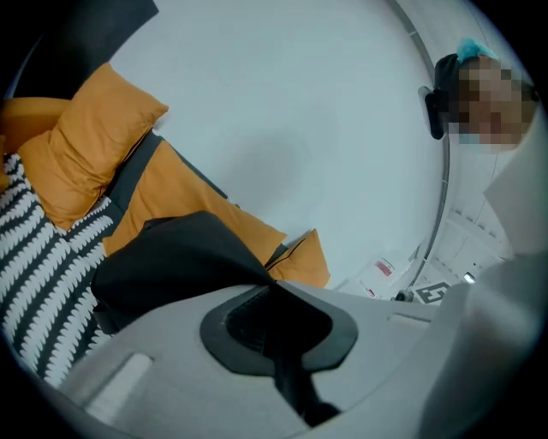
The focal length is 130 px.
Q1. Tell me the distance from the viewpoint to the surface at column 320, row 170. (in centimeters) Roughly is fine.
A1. Approximately 55 centimeters.

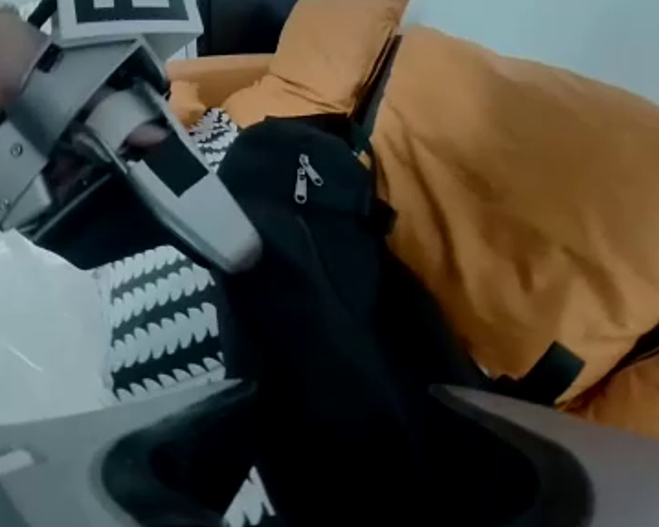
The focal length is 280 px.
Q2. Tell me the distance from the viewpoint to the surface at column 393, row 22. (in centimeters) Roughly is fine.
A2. Approximately 45 centimeters.

